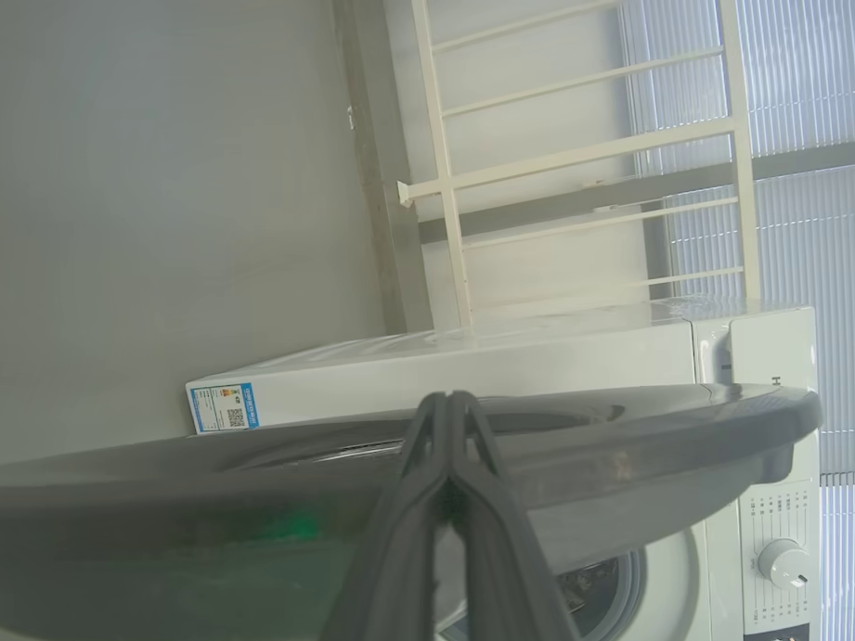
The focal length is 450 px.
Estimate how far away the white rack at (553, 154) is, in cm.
100.0
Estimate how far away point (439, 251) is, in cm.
120.1
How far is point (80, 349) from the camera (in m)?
0.503
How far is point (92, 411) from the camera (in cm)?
50.9
